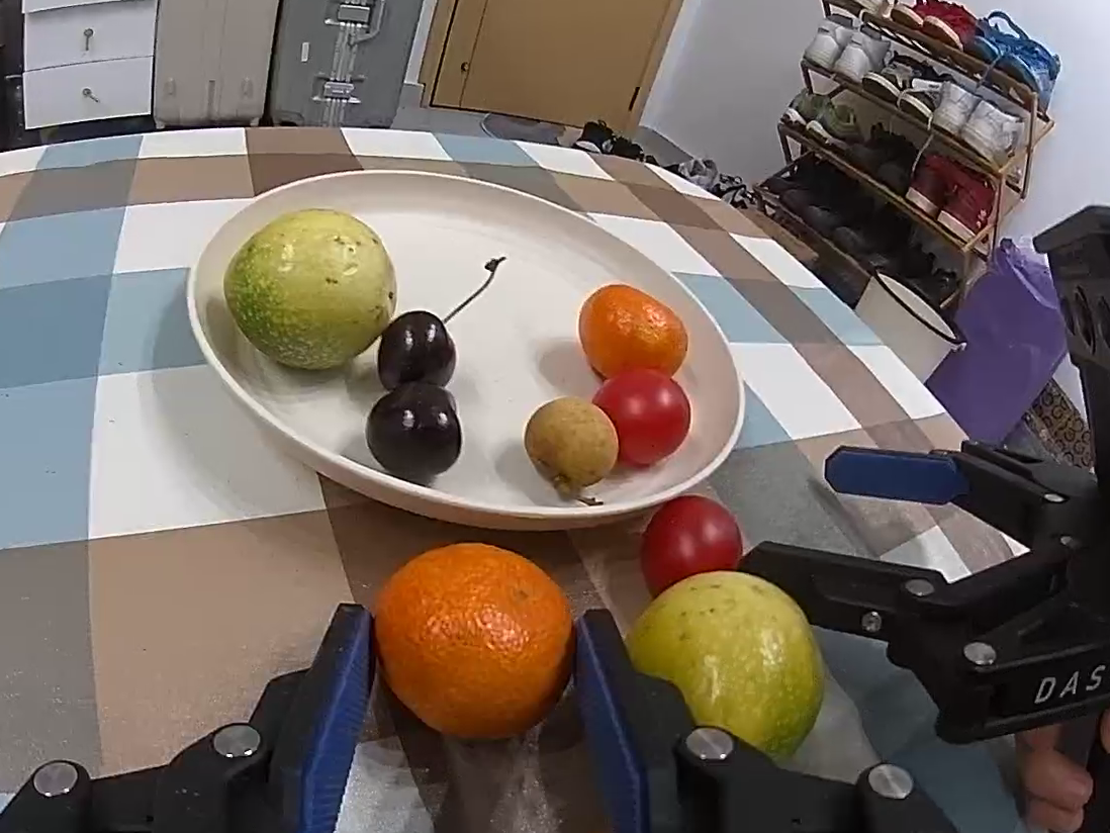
(1) Turn the picture a full 360 degrees. Is the small brown round fruit located at 571,442 now to the right or left of the big green-yellow fruit located at 740,651?
Solution: left
(2) In Hebrew reading order, which of the small brown round fruit located at 571,442 or the big green-yellow fruit located at 740,651 would be read last?
Solution: the small brown round fruit
(3) With view-space z negative in front of the camera, would the small brown round fruit located at 571,442 or the big green-yellow fruit located at 740,651 have a z of smaller magnitude? Answer the big green-yellow fruit located at 740,651 or the small brown round fruit located at 571,442.
Solution: the big green-yellow fruit
